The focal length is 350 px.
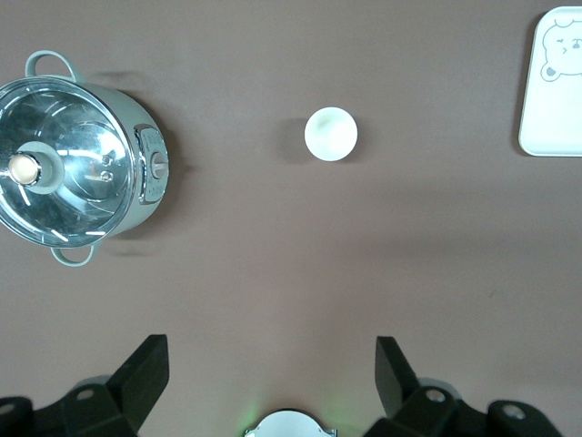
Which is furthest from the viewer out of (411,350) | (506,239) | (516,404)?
(411,350)

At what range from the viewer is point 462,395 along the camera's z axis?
68.8 cm

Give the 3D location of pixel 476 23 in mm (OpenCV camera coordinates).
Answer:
(288, -313, 548)

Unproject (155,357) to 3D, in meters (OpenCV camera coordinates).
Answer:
(-0.055, 0.054, 0.140)

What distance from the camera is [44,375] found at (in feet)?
2.402

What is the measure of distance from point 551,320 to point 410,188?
36.6 centimetres

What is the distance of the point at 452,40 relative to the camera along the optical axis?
1.823 feet

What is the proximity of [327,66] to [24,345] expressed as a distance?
0.808 m

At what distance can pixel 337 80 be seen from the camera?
57.8 centimetres

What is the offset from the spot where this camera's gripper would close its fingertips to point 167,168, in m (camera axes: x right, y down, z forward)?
(-0.192, -0.148, 0.399)

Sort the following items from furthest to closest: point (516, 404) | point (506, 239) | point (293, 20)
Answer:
point (506, 239)
point (293, 20)
point (516, 404)

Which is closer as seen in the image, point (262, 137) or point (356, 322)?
point (262, 137)

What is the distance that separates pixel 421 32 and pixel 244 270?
50.1 centimetres

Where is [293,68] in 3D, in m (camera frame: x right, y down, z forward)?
(-0.001, -0.253, 0.578)

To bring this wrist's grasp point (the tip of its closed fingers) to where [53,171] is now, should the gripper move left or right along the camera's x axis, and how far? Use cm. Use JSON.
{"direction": "left", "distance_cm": 31.2}

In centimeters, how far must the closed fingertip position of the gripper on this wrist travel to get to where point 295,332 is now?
53.7

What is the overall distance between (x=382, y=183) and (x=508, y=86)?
0.252 metres

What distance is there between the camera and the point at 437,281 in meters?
0.641

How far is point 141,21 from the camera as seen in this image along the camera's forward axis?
575mm

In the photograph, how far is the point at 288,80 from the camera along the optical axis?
582mm

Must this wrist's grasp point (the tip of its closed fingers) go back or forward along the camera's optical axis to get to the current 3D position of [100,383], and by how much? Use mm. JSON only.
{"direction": "back", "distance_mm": 50}

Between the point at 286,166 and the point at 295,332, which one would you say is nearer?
the point at 286,166

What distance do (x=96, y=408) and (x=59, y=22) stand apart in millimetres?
701

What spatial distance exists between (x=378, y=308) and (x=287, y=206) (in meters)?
0.256

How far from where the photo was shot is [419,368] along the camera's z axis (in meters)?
0.680

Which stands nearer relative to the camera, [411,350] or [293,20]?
[293,20]

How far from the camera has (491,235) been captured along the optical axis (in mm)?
618
